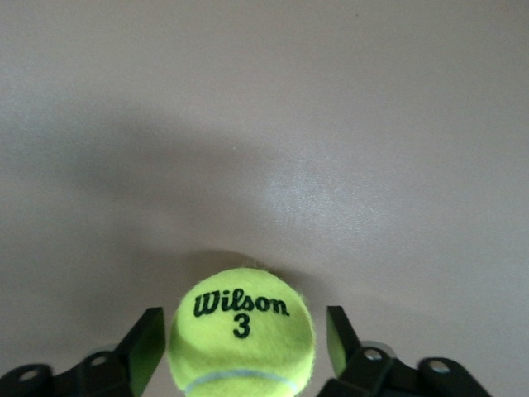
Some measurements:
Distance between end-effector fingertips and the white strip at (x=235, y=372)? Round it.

From the fingertips, the distance to the white strip at (x=235, y=372) comes to 4 cm.

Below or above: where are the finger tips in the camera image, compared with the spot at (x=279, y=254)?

The finger tips appear below the spot at (x=279, y=254) in the camera image.

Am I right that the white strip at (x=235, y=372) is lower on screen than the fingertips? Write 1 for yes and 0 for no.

1.

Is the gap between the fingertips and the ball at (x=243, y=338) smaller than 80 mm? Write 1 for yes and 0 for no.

1

